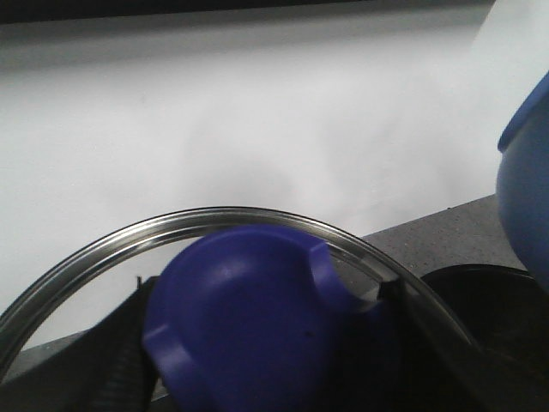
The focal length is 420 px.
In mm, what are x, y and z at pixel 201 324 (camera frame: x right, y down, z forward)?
(-16, 30, 94)

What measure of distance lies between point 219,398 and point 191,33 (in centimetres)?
28.9

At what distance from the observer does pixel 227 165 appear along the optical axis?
39.9 centimetres

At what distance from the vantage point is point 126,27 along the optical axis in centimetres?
29.8

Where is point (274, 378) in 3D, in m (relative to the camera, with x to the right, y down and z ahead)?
(0.000, 0.040, 0.090)

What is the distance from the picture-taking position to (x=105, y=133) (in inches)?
12.97

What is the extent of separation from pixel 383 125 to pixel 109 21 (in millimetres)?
294

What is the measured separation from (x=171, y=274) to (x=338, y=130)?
36.3 cm

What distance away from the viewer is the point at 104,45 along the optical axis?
29.7 centimetres

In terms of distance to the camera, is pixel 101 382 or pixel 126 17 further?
pixel 126 17

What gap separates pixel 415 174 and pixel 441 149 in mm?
44

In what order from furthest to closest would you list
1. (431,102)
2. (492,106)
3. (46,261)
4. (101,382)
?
(492,106), (431,102), (46,261), (101,382)

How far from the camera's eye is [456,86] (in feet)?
1.59

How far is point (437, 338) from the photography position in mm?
78

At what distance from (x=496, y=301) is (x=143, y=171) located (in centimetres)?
31.2

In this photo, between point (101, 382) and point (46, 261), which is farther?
point (46, 261)

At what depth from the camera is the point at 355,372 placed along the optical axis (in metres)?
0.09

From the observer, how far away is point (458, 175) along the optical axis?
1.903ft

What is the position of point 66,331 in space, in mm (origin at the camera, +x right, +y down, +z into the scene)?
(-204, 139, 417)

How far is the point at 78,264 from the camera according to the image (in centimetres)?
15.5

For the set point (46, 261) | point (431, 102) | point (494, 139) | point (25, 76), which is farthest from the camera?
point (494, 139)

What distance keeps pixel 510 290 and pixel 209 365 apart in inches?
12.75

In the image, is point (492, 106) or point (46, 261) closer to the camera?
point (46, 261)
